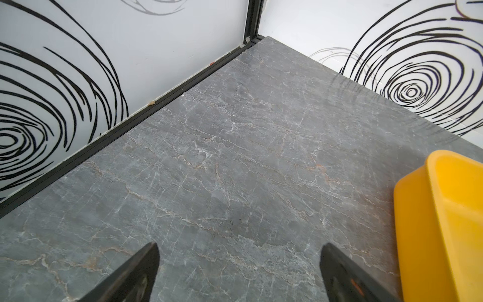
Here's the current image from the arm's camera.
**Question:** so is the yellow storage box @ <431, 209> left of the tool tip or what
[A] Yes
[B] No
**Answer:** B

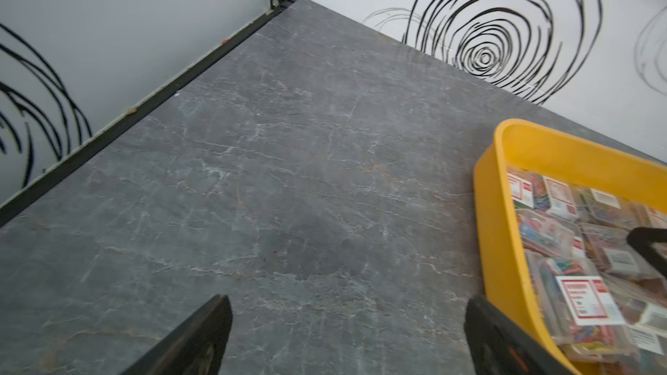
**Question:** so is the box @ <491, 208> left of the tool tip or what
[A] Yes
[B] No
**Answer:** B

